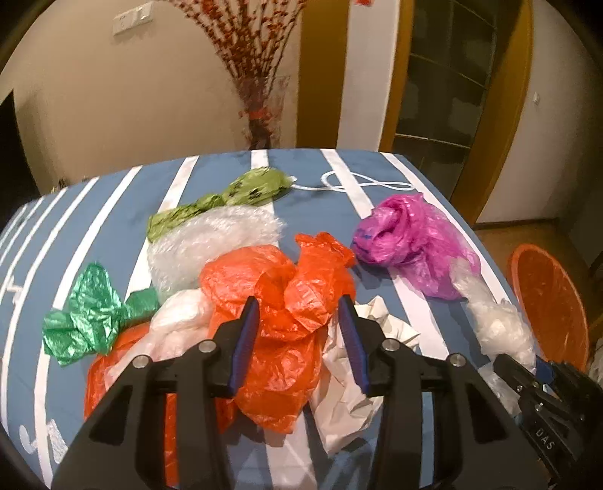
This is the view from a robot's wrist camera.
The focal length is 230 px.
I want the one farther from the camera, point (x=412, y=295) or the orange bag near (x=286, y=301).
point (x=412, y=295)
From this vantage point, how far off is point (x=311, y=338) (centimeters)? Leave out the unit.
11.5
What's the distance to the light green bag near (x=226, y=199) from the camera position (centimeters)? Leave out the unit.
26.6
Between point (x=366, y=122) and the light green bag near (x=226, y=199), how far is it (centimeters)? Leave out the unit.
77.6
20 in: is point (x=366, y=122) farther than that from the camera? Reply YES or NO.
YES
